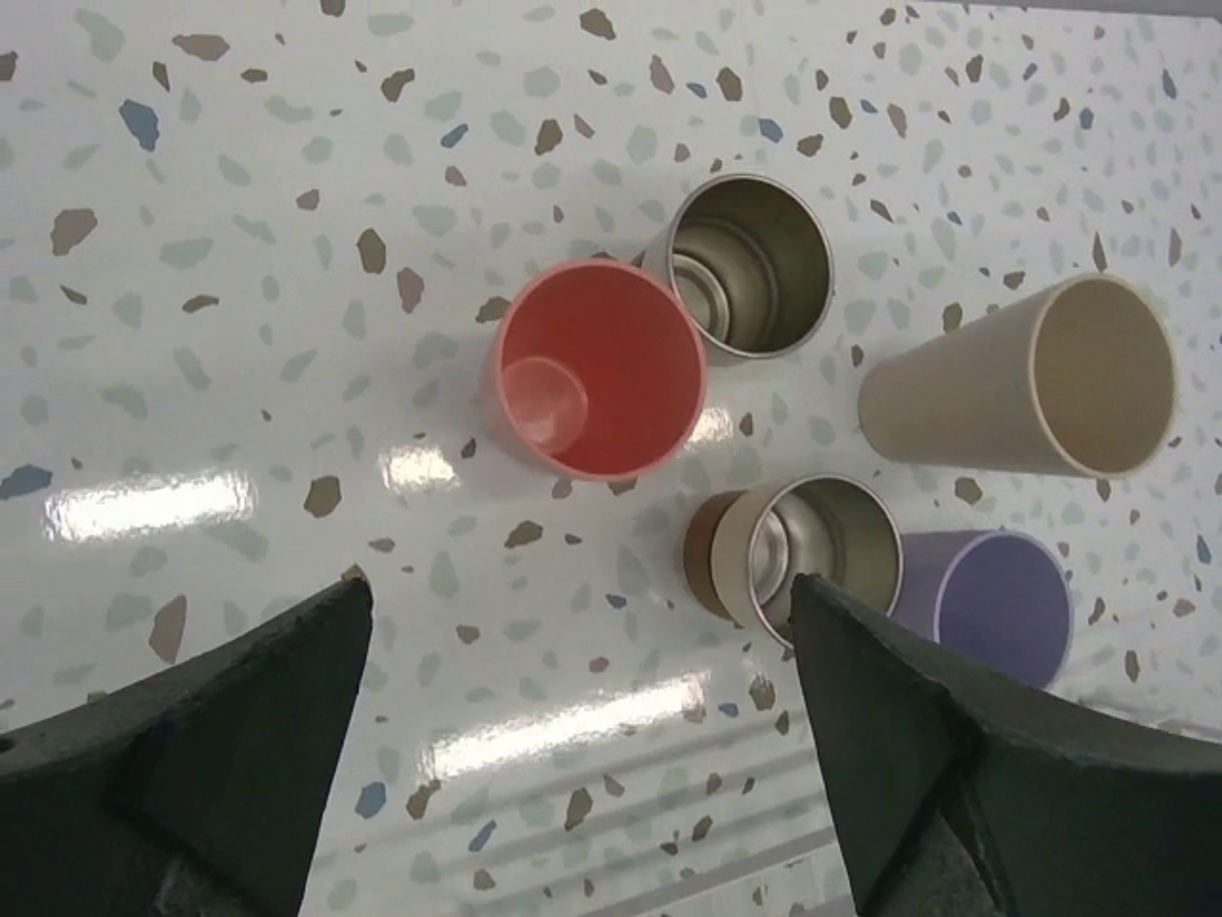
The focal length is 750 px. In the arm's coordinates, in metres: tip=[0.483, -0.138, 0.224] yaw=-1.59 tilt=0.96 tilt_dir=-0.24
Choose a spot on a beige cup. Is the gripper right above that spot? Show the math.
Beige cup: at (1058, 383)
Spot straight below the gripper: (461, 553)
Error right in the picture: about 0.275 m
Error up in the picture: about 0.084 m
Picture right, in the arm's axes = (cos(yaw), sin(yaw)) = (cos(-1.59), sin(-1.59)) = (-0.019, -1.000)
Picture up, in the arm's axes = (-sin(yaw), cos(yaw)) = (1.000, -0.019)
Move = error right * picture right + error up * picture up = 0.275 * (-0.019, -1.000) + 0.084 * (1.000, -0.019) = (0.079, -0.277) m
Target = tip + move = (0.483, -0.138) + (0.079, -0.277) = (0.562, -0.415) m
Length of the move = sqrt(0.079^2 + (-0.277)^2) = 0.288 m
Lined up (within 0.02 m)? 0.288 >= 0.02, so no
